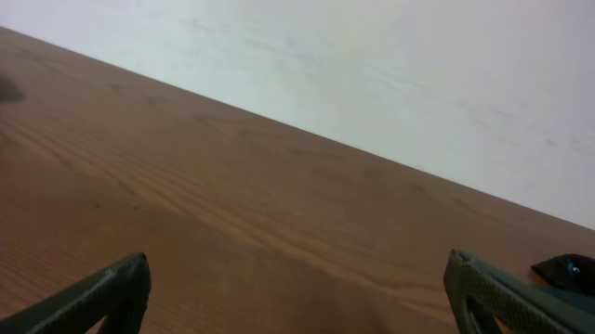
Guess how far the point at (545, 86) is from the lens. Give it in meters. The point at (545, 86) sits about 0.486 m away.
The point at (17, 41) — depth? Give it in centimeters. Roughly 68.5 cm from the viewpoint.
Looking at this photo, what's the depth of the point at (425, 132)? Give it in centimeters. Around 56.3 cm.
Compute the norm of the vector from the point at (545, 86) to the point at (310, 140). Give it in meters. That's roughly 0.400 m.
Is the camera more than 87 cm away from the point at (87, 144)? No.
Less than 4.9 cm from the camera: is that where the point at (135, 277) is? No.
